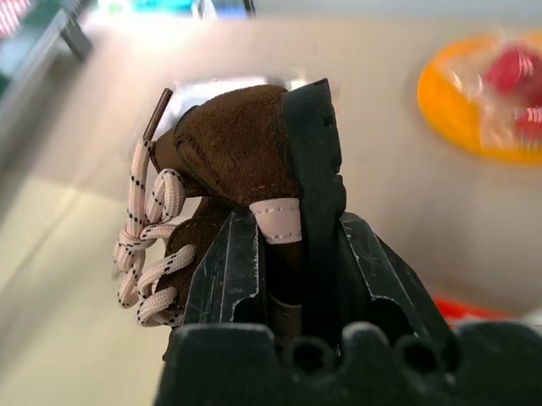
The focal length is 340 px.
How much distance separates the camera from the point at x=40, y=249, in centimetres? 38.3cm
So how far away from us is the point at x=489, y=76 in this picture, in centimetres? 36.3cm
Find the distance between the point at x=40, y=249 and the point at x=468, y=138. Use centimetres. 49.1cm
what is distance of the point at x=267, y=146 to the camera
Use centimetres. 8.5cm
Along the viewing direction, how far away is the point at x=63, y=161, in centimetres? 45.2cm
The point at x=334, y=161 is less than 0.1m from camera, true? Yes
